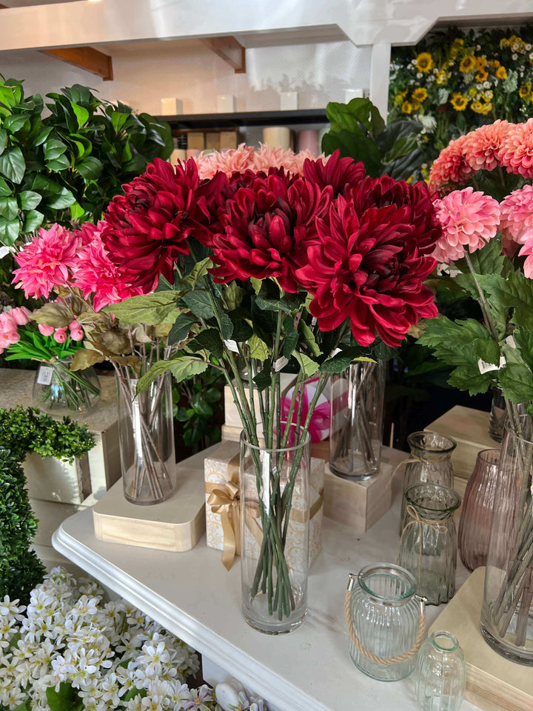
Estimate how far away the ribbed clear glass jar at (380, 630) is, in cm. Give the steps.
Edges: (385, 564), (385, 681)
Physical span ≈ 13.0 cm
Span in pixels = 681 − 564 = 117 px
Focal length ≈ 580 px
Depth = focal length × physical span ÷ span in pixels = 580 × 13.0 ÷ 117 = 64.4 cm
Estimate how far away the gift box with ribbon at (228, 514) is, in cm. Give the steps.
Edges: (227, 441), (227, 570)
Physical span ≈ 18.7 cm
Span in pixels = 570 − 441 = 129 px
Depth = focal length × physical span ÷ span in pixels = 580 × 18.7 ÷ 129 = 84.1 cm
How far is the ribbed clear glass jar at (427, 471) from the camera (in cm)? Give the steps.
Edges: (410, 434), (400, 533)
Physical span ≈ 14.4 cm
Span in pixels = √((410 − 400)² + (533 − 434)²) = 100 px
Depth = focal length × physical span ÷ span in pixels = 580 × 14.4 ÷ 100 = 83.5 cm
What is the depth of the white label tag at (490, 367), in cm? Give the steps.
Edges: (478, 367), (505, 360)
Physical span ≈ 2.9 cm
Span in pixels = √((505 − 478)² + (367 − 360)²) = 28 px
Depth = focal length × physical span ÷ span in pixels = 580 × 2.9 ÷ 28 = 60.1 cm
